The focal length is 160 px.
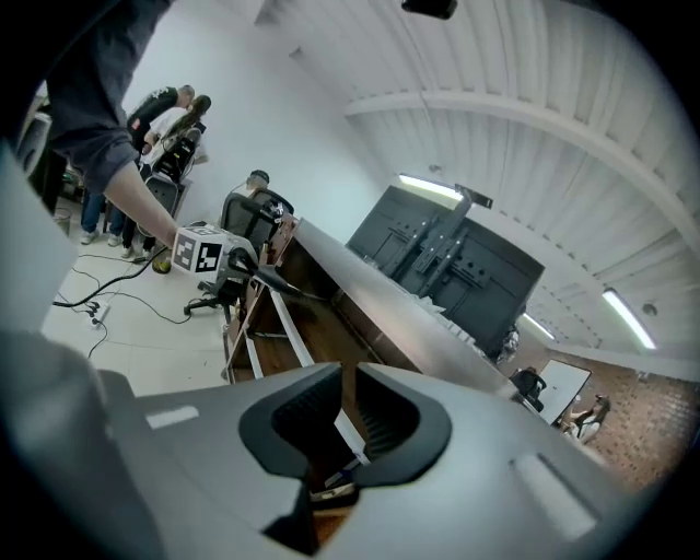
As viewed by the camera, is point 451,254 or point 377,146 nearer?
point 451,254

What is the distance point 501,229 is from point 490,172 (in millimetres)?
1103

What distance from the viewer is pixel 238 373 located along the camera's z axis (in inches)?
29.57

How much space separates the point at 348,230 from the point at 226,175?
6.875 ft

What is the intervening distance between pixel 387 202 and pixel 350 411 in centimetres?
120.5

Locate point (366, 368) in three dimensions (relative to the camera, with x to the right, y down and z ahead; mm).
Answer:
(10, 55, 95)

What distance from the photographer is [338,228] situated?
2.845 metres

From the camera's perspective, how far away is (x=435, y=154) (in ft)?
6.185

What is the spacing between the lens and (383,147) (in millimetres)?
2446

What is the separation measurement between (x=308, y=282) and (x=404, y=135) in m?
2.597

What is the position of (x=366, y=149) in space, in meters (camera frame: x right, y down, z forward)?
(0.278, -2.343, 2.525)

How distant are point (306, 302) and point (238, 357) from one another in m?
0.525

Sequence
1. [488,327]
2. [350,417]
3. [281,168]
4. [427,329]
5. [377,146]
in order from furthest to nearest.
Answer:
1. [377,146]
2. [281,168]
3. [488,327]
4. [350,417]
5. [427,329]

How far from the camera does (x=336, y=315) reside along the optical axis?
0.841 meters

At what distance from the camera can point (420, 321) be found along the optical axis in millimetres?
262

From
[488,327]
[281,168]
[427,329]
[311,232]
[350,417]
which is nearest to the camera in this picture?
[427,329]

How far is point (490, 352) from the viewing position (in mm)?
636

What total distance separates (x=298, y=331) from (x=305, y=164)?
2554 millimetres

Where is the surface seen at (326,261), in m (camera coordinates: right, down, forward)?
(-0.069, -0.048, 0.451)

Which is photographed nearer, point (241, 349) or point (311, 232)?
point (311, 232)

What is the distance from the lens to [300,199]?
2335 mm

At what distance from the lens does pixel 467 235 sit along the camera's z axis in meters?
0.816

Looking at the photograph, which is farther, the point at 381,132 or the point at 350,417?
the point at 381,132
